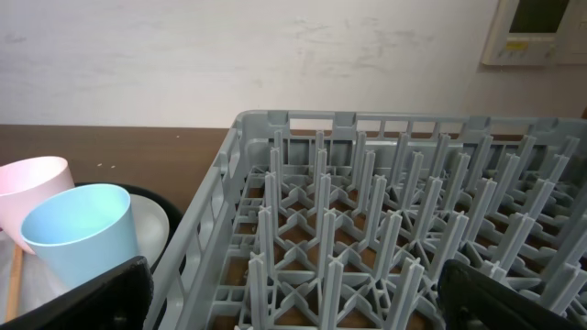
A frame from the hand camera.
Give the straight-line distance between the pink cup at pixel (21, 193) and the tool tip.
The fingertips are 29.8 centimeters from the pink cup at pixel (21, 193).
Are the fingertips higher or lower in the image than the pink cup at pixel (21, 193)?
The fingertips are lower in the image.
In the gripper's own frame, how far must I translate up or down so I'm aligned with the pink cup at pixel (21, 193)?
The TCP, moving up or down in the tool frame to center on the pink cup at pixel (21, 193), needs to go 6.4 centimeters down.
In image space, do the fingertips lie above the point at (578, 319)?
Yes.
